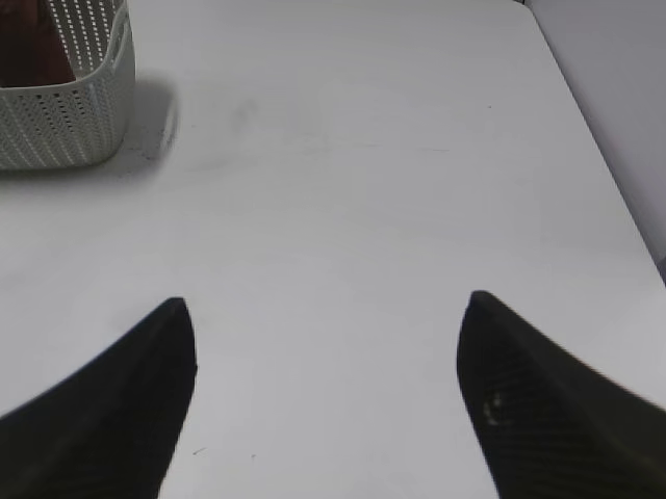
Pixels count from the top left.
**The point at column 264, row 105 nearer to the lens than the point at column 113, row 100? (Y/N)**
N.

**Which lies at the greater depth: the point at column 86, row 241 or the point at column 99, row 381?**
The point at column 86, row 241.

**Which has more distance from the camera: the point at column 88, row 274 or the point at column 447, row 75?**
The point at column 447, row 75.

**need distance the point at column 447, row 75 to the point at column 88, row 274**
378 mm.

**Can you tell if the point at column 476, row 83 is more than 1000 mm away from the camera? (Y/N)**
N.

